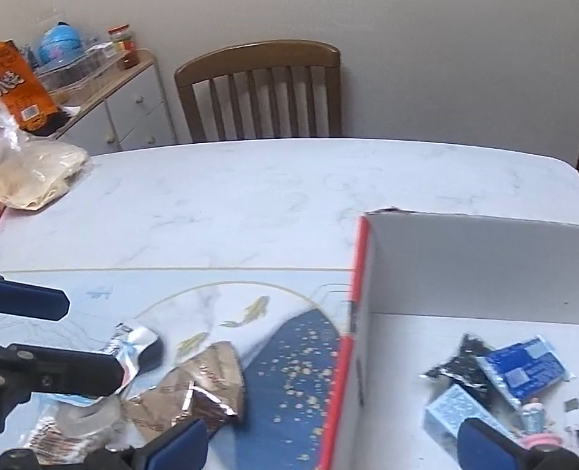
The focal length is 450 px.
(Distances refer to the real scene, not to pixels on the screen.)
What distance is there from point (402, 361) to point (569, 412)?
5.92 inches

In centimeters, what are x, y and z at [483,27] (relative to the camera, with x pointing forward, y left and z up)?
(110.0, -50.8, 60.1)

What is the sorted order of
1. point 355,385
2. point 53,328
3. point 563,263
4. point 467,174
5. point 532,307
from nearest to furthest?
point 355,385 < point 563,263 < point 532,307 < point 53,328 < point 467,174

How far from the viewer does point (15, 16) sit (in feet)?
3.723

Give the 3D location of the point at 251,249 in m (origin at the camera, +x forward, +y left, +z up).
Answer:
(0.523, 0.043, -0.016)

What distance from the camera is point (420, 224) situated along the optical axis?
13.99 inches

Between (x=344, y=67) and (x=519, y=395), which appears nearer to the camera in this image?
(x=519, y=395)

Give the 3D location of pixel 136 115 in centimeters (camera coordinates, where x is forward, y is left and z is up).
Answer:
(127.6, 44.9, 36.3)

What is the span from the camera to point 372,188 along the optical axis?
0.590 m

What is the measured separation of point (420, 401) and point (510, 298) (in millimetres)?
129

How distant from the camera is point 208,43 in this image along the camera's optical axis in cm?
128.4

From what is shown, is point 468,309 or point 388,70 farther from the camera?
point 388,70

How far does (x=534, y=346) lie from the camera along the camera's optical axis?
33.5 centimetres

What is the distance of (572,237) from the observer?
327mm

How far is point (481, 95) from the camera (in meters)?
1.223

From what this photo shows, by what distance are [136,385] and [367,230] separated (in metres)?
0.249

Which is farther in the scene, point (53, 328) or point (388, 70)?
point (388, 70)

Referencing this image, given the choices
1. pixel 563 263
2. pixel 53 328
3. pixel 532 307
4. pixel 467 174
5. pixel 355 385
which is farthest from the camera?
pixel 467 174

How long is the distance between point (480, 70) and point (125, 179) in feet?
3.273

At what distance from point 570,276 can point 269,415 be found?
0.286m

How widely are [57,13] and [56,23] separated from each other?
0.137ft

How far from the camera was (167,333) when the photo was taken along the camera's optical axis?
43.6 centimetres

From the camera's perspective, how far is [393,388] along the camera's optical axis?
34.8 cm
